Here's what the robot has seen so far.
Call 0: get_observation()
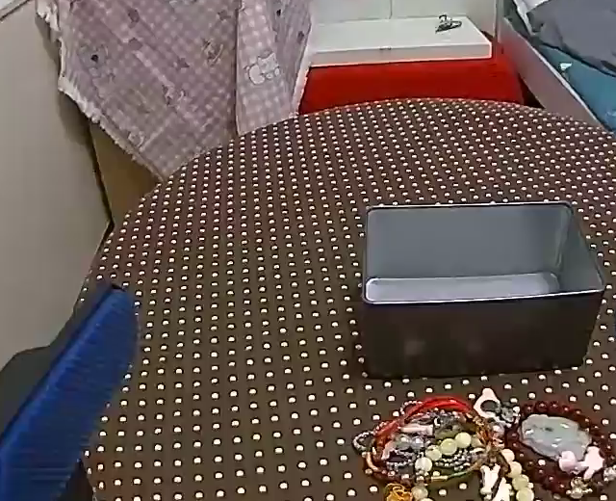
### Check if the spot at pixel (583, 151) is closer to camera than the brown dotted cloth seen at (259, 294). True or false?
false

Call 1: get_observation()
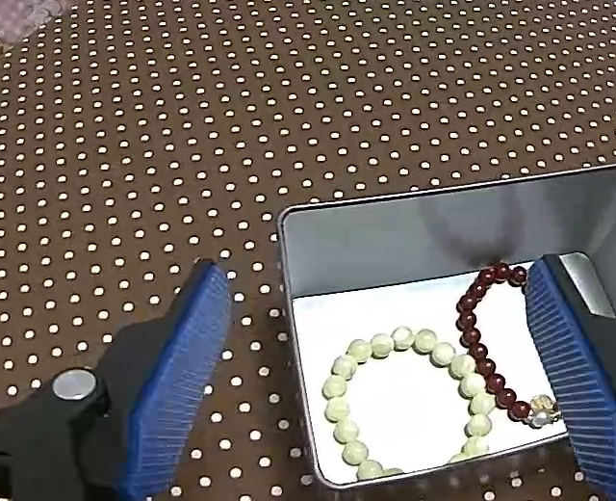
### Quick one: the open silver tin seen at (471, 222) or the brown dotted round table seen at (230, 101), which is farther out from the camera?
the brown dotted round table

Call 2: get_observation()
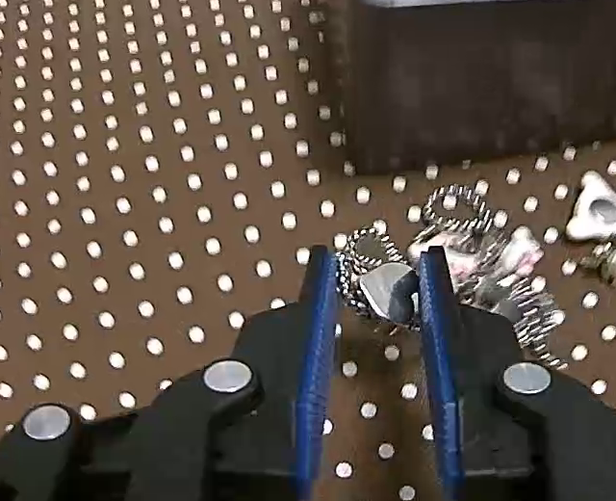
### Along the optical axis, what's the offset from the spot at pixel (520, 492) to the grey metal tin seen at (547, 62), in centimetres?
7 centimetres

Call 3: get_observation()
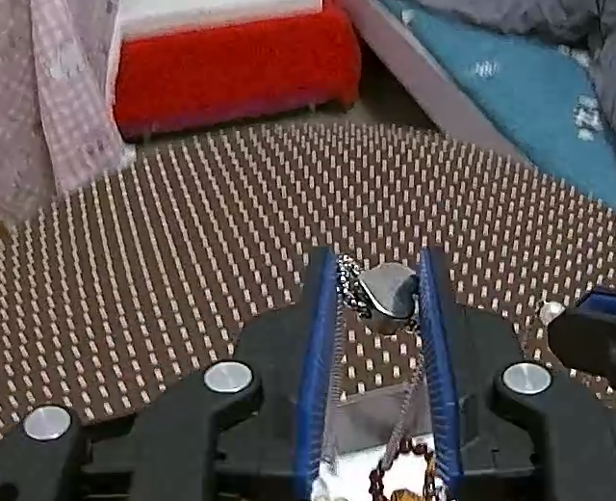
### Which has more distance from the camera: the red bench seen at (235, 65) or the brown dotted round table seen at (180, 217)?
the red bench

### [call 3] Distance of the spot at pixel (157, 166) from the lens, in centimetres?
48 centimetres

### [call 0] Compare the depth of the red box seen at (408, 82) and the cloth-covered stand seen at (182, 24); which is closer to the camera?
the cloth-covered stand

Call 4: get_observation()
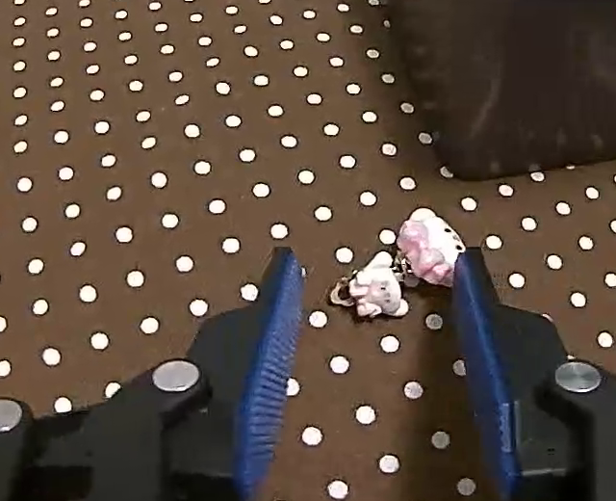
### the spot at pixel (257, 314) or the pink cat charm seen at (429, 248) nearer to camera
the spot at pixel (257, 314)

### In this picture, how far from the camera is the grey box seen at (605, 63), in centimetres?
12 centimetres

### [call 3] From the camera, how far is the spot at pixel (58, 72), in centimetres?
92 centimetres

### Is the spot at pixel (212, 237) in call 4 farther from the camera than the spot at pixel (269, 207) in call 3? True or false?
false

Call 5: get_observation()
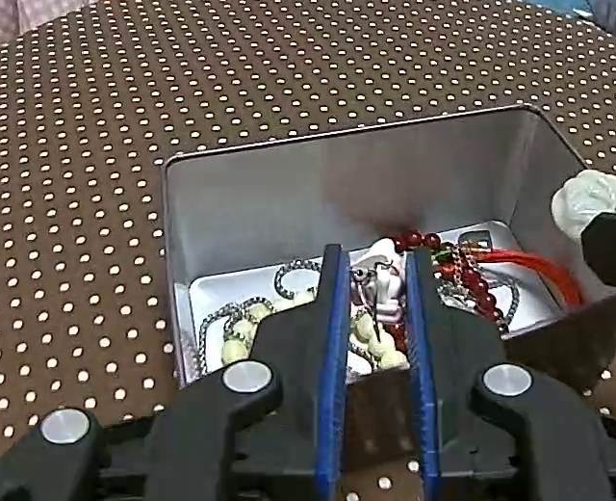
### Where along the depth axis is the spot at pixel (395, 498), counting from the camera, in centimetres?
18 centimetres

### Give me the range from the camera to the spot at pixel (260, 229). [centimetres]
23 centimetres

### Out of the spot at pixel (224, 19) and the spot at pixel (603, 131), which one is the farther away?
the spot at pixel (224, 19)

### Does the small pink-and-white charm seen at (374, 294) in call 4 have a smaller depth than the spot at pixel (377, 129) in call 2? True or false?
true

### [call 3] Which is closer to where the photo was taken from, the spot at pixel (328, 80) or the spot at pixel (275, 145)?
the spot at pixel (275, 145)

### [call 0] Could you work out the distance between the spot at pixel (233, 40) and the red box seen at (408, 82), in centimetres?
64 centimetres

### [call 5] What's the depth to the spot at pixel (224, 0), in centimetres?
40 centimetres

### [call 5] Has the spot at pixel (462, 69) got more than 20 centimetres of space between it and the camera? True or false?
true

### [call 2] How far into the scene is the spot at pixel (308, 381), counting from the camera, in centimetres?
9 centimetres

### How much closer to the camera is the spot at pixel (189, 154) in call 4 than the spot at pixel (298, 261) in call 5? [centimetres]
10 centimetres

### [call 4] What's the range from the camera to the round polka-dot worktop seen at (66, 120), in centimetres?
15 centimetres

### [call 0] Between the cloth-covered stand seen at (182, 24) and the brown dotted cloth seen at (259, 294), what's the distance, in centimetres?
92 centimetres

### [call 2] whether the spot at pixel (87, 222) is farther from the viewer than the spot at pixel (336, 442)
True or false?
true

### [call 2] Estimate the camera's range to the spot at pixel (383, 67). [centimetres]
14 centimetres

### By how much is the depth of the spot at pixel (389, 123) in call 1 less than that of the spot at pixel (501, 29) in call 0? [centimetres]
150 centimetres

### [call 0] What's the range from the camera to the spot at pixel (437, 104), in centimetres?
64 centimetres

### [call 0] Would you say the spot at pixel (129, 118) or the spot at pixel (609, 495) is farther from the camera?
the spot at pixel (129, 118)

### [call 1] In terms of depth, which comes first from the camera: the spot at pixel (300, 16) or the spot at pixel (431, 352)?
the spot at pixel (431, 352)

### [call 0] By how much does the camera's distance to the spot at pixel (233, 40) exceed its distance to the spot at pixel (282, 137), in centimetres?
57 centimetres

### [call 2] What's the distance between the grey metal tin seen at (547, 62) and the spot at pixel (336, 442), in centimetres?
11 centimetres

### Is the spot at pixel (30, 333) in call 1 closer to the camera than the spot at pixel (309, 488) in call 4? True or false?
false

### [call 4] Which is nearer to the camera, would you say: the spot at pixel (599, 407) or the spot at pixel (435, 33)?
the spot at pixel (599, 407)

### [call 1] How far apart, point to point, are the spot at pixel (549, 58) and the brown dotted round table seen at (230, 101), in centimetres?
20 centimetres

